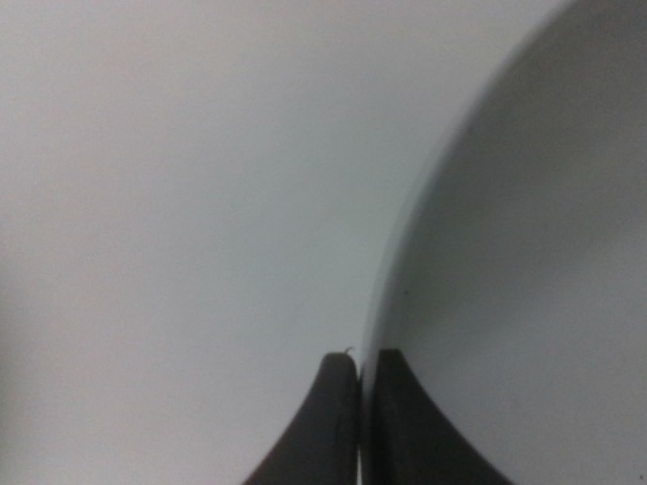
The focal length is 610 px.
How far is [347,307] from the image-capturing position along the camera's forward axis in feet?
0.82

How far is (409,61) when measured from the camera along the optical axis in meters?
0.25

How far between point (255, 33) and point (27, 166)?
0.338ft

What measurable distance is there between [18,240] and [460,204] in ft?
0.59

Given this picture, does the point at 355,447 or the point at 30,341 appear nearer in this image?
the point at 355,447

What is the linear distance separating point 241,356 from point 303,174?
0.08 metres

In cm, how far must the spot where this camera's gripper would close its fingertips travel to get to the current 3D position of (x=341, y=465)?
4.0

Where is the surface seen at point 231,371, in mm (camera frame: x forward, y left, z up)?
(248, 37, -52)

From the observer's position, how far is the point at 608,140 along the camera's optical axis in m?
0.15

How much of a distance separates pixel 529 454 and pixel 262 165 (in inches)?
5.83

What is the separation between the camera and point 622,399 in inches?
6.02

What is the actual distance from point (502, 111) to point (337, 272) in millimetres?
120

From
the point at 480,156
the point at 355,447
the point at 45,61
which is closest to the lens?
the point at 355,447

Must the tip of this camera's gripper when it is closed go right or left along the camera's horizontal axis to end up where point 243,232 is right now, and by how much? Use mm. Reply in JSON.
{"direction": "left", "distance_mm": 40}

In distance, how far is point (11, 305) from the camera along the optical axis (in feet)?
0.80

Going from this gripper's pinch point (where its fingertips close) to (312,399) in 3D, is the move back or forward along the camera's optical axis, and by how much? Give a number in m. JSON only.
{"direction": "back", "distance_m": 0.022}

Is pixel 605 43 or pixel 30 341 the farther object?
pixel 30 341

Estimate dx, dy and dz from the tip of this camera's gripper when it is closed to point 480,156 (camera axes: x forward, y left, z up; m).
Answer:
(0.024, -0.029, 0.051)

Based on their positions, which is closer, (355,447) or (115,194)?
(355,447)

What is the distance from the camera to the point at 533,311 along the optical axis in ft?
0.49

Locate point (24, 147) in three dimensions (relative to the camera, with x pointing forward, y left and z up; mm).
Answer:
(242, 116, 37)

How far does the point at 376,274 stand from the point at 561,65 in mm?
122

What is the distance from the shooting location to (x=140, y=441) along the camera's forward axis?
0.25m

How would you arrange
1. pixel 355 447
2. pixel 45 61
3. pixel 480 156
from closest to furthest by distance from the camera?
pixel 355 447 < pixel 480 156 < pixel 45 61

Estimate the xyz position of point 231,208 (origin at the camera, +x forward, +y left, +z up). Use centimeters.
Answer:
(24.6, 3.7, 1.4)

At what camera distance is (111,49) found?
24.3cm

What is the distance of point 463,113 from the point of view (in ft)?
0.81
